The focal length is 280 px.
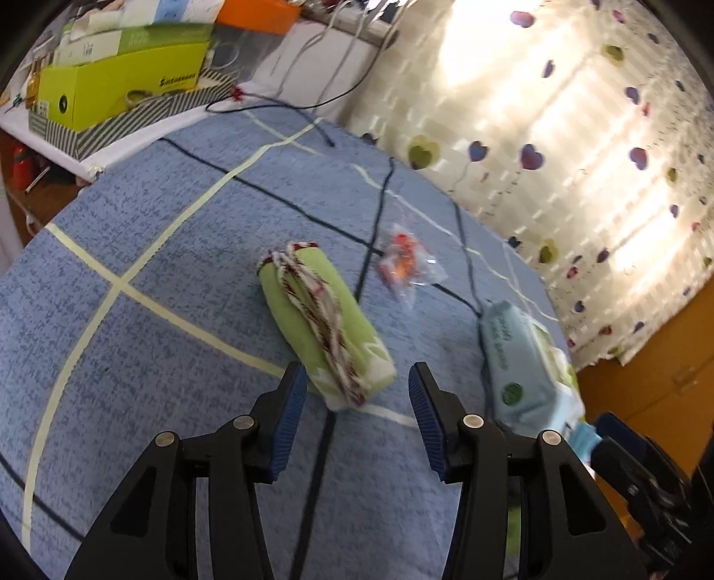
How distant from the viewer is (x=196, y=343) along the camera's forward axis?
0.469 ft

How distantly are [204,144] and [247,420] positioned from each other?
0.299 m

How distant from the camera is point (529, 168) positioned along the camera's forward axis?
0.507 metres

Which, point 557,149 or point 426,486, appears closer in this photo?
point 426,486

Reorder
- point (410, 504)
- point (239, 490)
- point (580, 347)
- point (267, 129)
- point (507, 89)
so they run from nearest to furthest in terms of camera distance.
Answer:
point (239, 490), point (410, 504), point (267, 129), point (507, 89), point (580, 347)

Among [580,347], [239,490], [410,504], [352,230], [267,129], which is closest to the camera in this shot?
[239,490]

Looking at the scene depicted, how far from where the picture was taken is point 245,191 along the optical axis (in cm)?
23.2

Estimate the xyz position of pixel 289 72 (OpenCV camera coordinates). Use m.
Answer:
(-0.150, -0.521, 0.455)

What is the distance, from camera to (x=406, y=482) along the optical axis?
0.159 m

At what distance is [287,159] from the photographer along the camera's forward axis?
0.298 meters

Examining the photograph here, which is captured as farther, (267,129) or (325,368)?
(267,129)

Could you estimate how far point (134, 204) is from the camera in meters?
0.161

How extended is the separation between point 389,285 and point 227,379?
16.8cm

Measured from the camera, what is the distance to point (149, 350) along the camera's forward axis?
0.125 metres

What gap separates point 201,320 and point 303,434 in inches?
3.71

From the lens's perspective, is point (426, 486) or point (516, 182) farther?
point (516, 182)

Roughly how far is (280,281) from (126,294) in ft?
0.348

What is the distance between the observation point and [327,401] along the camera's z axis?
6.06 inches

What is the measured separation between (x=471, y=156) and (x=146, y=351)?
58.4 centimetres

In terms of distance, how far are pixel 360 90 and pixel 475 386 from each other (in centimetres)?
52.9

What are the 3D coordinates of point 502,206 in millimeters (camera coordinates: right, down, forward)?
(376, -238, 601)

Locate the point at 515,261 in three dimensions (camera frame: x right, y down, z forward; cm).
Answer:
(37.2, -8.7, 55.4)

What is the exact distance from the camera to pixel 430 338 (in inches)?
9.92
